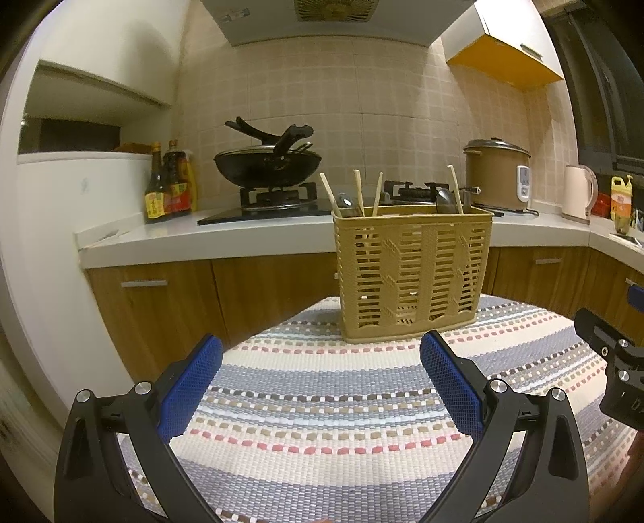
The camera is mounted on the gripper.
the spot at (494, 159) depth ... 601 millimeters
the spot at (531, 275) camera range ... 461 millimeters
the spot at (492, 421)-the spot at (224, 451) closer to camera ... the spot at (492, 421)
